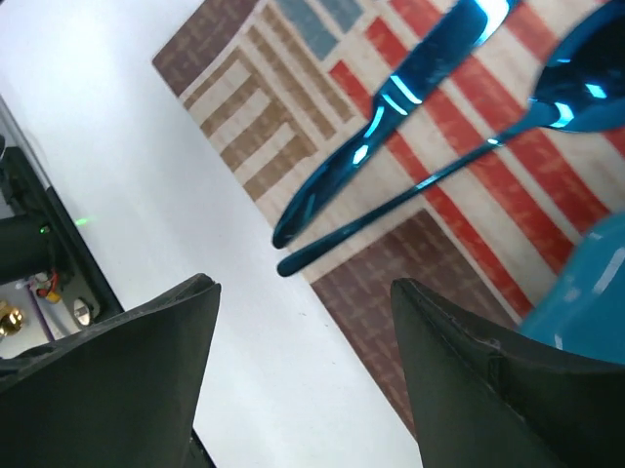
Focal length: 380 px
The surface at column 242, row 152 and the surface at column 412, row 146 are 10.2 cm apart.
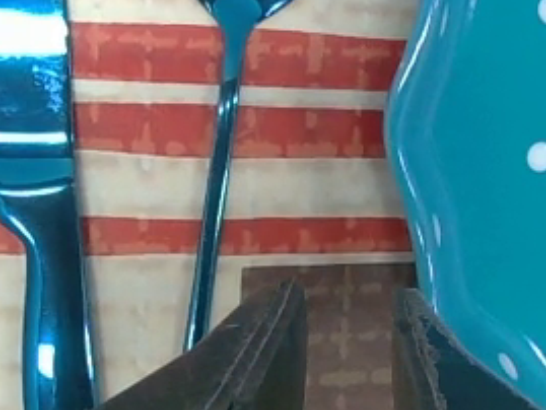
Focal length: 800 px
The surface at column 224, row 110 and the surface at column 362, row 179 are 3.8 cm apart.
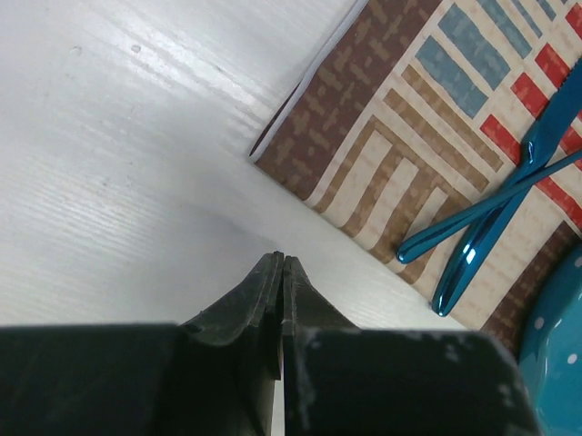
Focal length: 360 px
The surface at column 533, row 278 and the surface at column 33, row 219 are 25.7 cm apart.
